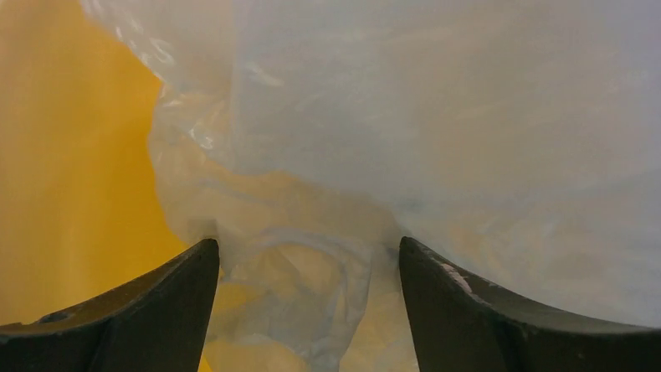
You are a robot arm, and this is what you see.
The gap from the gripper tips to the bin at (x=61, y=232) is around 4 in.
